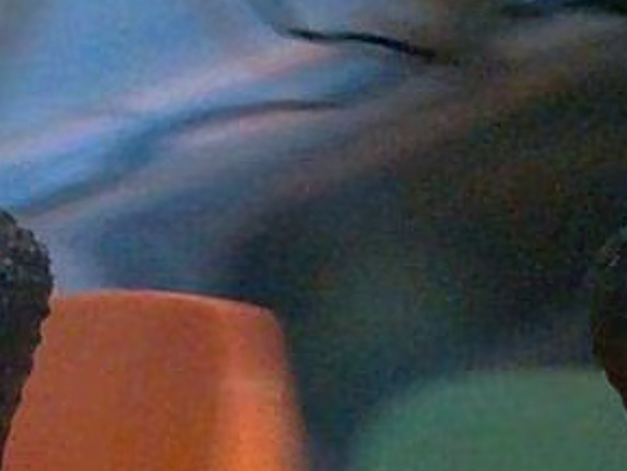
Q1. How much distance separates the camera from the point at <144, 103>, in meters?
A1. approximately 0.517 meters

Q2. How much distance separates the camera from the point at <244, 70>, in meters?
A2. approximately 0.534 meters

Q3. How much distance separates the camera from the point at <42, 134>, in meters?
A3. approximately 0.497 meters

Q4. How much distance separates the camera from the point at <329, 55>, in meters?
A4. approximately 0.546 meters

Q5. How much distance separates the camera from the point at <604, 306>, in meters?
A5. approximately 0.103 meters

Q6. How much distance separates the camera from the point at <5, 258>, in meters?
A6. approximately 0.088 meters

